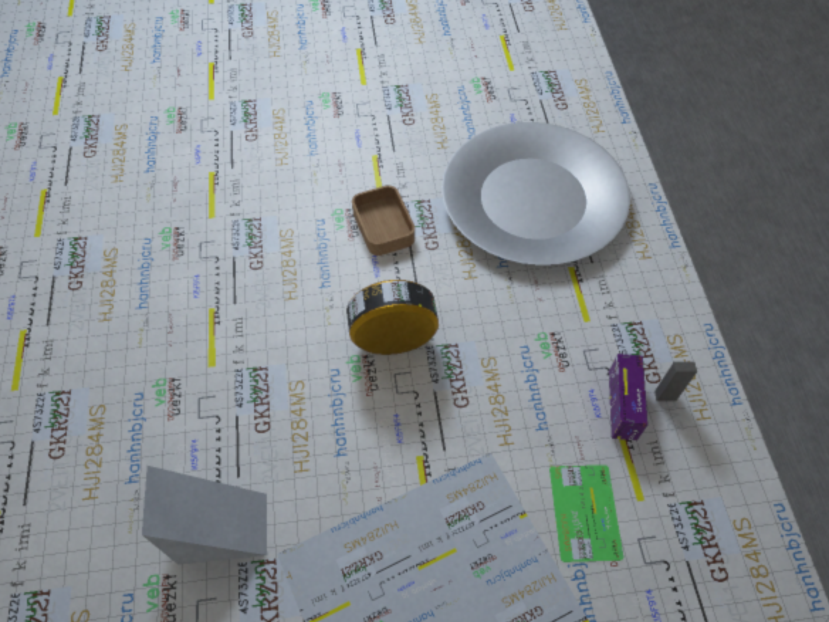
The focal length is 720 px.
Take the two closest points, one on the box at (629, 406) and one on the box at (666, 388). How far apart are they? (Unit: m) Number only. 0.02
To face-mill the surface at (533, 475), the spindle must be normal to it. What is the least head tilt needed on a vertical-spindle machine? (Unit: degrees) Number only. 0
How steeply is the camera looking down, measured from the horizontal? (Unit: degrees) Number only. 57
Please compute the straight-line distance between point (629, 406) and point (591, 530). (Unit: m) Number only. 0.11
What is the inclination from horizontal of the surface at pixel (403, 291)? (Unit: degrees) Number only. 16
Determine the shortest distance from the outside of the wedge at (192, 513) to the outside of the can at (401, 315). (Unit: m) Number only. 0.16
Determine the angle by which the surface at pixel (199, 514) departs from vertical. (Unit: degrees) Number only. 39
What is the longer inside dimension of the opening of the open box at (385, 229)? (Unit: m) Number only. 0.07
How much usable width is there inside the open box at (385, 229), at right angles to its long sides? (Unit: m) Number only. 0.05
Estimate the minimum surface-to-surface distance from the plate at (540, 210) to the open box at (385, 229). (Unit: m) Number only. 0.04
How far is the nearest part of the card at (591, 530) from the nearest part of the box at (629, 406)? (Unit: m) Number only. 0.03
